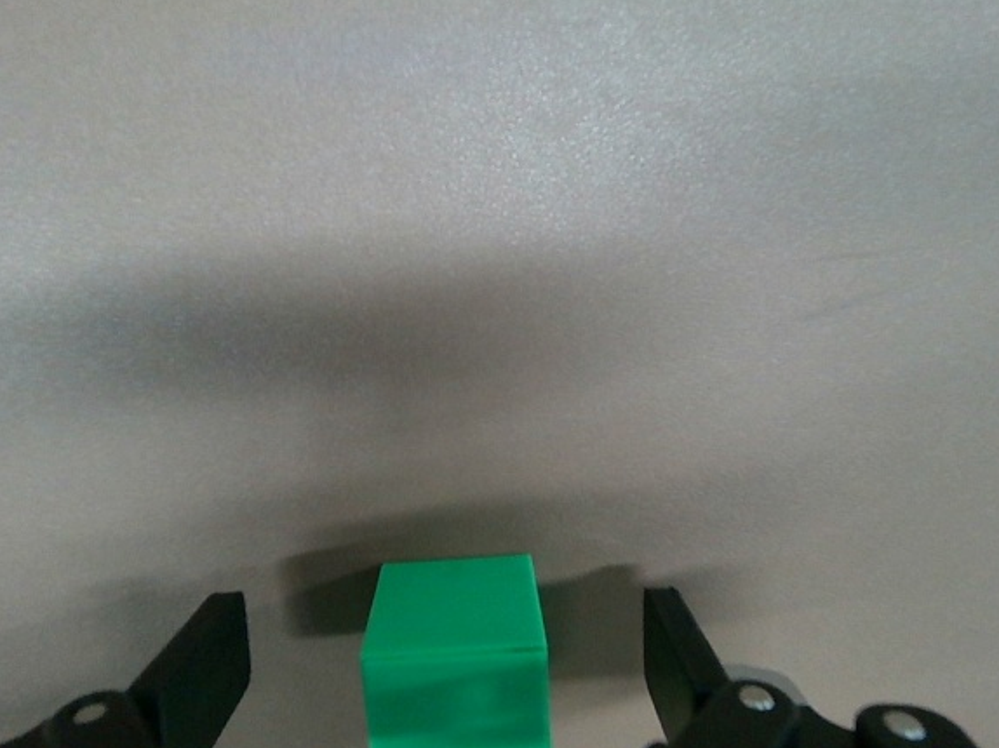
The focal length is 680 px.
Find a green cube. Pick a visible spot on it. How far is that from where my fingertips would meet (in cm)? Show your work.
Where the fingertips would meet: pixel (447, 602), depth ≈ 16.4 cm
Green cube: pixel (455, 641), depth ≈ 12.5 cm
Ahead = object depth − fingertip depth = 12.5 − 16.4 = -3.9 cm
Right of the fingertips ≈ 0.4 cm
Down from the fingertips ≈ -0.7 cm
Distance = √(ahead² + right² + down²) = √((-3.9)² + 0.4² + (-0.7)²) = 4.0 cm
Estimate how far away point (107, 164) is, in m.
0.134
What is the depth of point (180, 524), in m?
0.149
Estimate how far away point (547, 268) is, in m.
0.140
